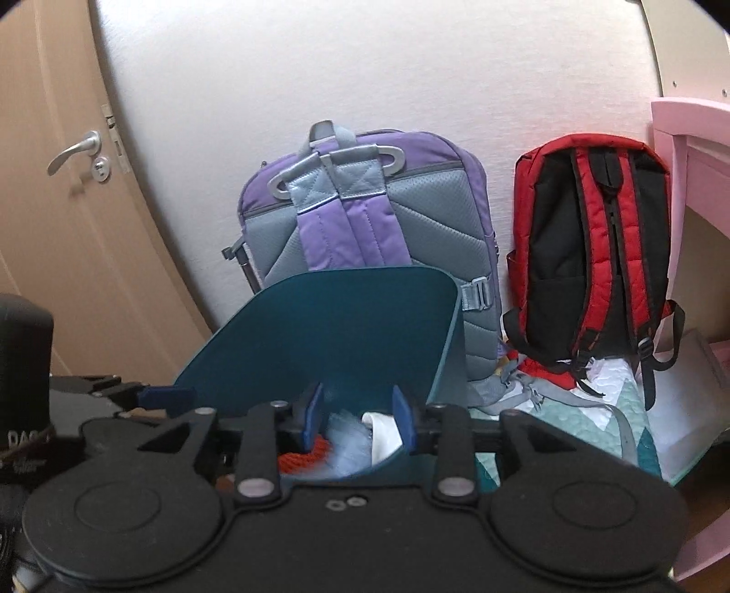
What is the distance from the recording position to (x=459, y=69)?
15.41 inches

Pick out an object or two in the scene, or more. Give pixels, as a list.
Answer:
- door (55,183)

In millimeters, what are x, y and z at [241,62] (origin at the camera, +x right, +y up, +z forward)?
(-201, 427, 447)

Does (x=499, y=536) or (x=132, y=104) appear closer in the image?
(x=499, y=536)

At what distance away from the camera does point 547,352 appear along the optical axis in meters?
0.468

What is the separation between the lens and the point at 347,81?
0.443 metres

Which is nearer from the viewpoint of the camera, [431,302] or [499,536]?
[499,536]

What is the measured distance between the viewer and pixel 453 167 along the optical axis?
31.6cm

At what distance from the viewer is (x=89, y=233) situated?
573mm

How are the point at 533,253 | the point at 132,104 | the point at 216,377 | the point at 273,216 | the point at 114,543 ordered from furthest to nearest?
the point at 132,104 > the point at 533,253 > the point at 273,216 > the point at 216,377 > the point at 114,543

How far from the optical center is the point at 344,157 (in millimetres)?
319

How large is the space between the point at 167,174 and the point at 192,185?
0.074 metres

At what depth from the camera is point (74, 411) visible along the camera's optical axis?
13.1 centimetres

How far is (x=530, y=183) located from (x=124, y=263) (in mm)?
784

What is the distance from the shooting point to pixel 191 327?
2.324 feet

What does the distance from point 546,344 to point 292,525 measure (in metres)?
0.516

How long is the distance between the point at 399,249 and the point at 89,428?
0.310 m

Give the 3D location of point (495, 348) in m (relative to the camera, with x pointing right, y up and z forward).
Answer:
(0.200, -0.056, 0.465)
